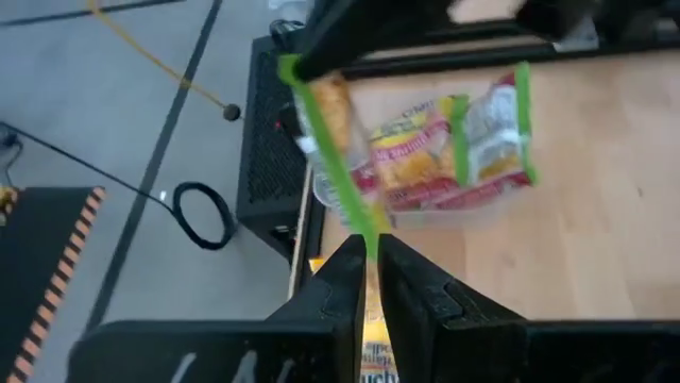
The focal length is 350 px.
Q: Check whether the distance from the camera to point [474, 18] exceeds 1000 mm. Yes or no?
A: no
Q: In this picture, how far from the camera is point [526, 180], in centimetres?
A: About 28 cm from the camera.
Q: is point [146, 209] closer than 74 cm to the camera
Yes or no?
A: no
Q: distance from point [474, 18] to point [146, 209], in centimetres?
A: 156 cm
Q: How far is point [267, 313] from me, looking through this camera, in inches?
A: 48 in.
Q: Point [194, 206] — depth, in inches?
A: Point [194, 206] sits about 58 in away.
